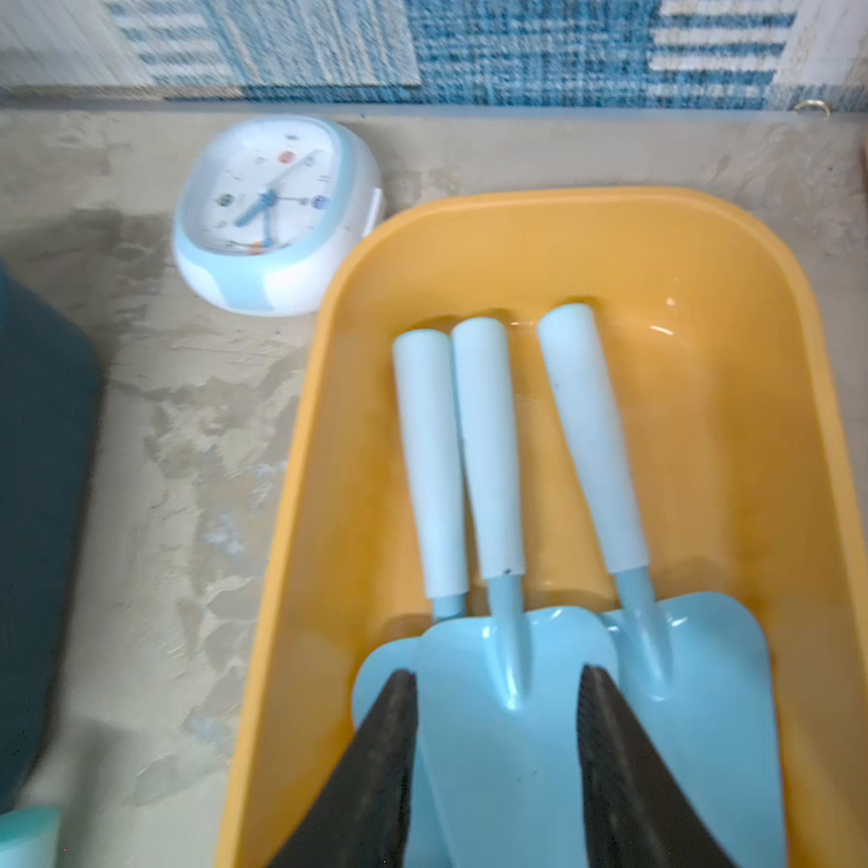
Question: Going from the bottom of the image toward the top, which do you get to later: the pale blue shovel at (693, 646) or the pale blue handle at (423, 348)?
Answer: the pale blue handle

Question: Turn the image upside down: which of the pale blue shovel or the pale blue handle would now appear higher?
Answer: the pale blue shovel

Question: A bar sliding in from the right side of the image would reach which one last, the pale blue handle or the pale blue shovel?
Answer: the pale blue handle

Question: When the pale blue shovel is spotted after the pale blue handle during a straight side-to-side glance across the photo, toward which side, left or right, is the glance moving?
Answer: right

